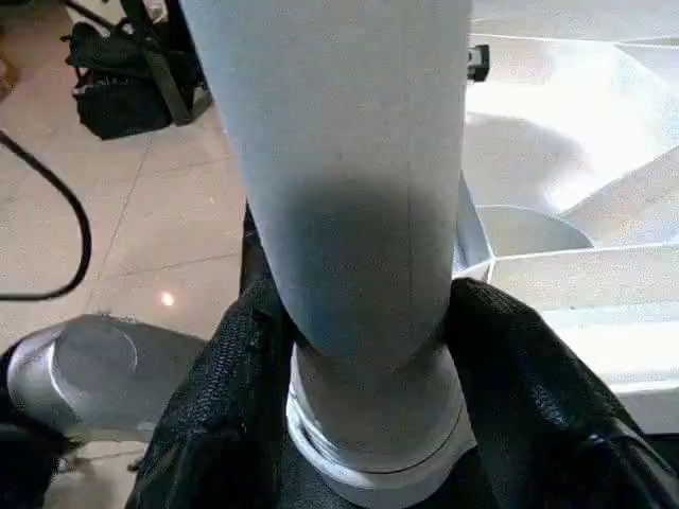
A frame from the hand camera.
- Find the distance between point x=274, y=308 and the camera.
- 0.088 m, roughly.
- Find the distance between point x=621, y=444 and the camera.
- 0.057 m, roughly.
- Find the distance between point x=568, y=401 and the camera.
- 0.065 m, roughly.
- Find the distance between point x=539, y=382 and the camera.
- 0.069 m, roughly.
- Find the distance between point x=574, y=445 and the camera.
- 0.060 m, roughly.
- Find the distance between point x=542, y=340 and the camera.
- 0.076 m, roughly.
